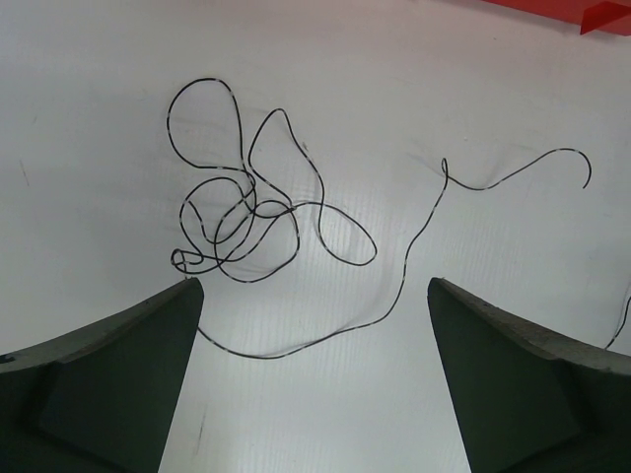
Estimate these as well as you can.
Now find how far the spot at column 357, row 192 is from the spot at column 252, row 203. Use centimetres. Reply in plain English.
The estimated distance from the spot at column 357, row 192 to the spot at column 252, row 203 is 8.0 cm.

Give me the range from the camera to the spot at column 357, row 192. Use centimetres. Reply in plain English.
In camera coordinates, the spot at column 357, row 192 has a depth of 30.0 cm.

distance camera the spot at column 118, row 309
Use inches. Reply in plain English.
The camera is separated from the spot at column 118, row 309 by 10.6 in.

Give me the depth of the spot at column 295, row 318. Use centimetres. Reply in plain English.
The spot at column 295, row 318 is at a depth of 30.0 cm.

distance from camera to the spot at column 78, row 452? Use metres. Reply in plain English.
Along the camera's viewing axis, the spot at column 78, row 452 is 0.076 m out.

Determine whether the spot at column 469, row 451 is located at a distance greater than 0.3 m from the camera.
No.

